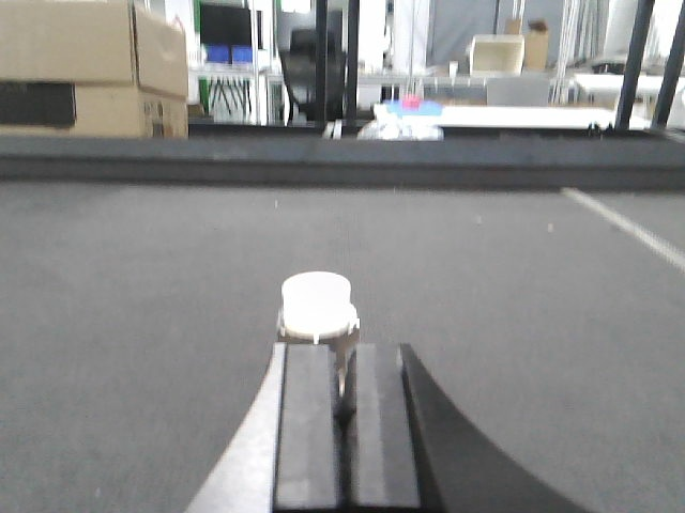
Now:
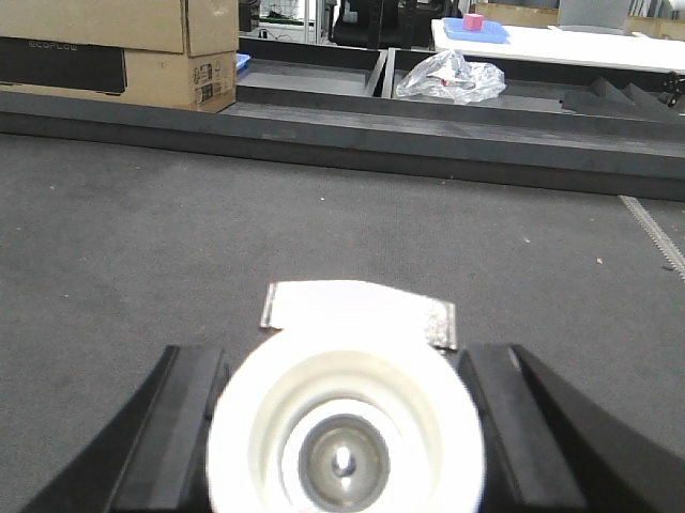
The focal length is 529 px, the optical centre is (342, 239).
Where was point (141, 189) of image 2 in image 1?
[89, 206]
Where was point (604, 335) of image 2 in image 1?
[562, 273]
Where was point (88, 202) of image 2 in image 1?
[31, 216]
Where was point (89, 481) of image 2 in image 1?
on the gripper
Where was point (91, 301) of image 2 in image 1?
[29, 281]
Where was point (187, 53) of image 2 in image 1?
[137, 84]
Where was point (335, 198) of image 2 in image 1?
[288, 203]
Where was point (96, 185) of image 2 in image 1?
[42, 205]
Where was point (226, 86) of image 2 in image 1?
[177, 130]
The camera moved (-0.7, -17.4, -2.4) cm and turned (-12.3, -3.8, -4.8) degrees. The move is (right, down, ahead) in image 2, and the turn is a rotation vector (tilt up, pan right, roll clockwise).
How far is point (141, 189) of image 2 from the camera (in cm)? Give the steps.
In image 1: (89, 206)
Lens distortion: small
With the camera's turn undone = (89, 206) rotated by (12.3, 3.8, 4.8) degrees = (130, 71)
Shift in y = 71 - 189 = -118 px
Pixels from centre = 71 - 239 = -168 px
Depth = (focal length × move down - pixels from centre × move ahead) / shift = (529 × (-17.4) - (-168) × (-2.4)) / (-118) = (-9204.6 - 403.2) / (-118) = -9607.8 / (-118) = 81.4 cm
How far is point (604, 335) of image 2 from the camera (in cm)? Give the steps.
In image 1: (562, 273)
Lens distortion: small
With the camera's turn undone = (562, 273) rotated by (12.3, 3.8, 4.8) degrees = (607, 179)
Shift in y = 179 - 335 = -156 px
Pixels from centre = 179 - 239 = -60 px
Depth = (focal length × move down - pixels from centre × move ahead) / shift = (529 × (-17.4) - (-60) × (-2.4)) / (-156) = (-9204.6 - 144) / (-156) = -9348.6 / (-156) = 59.9 cm
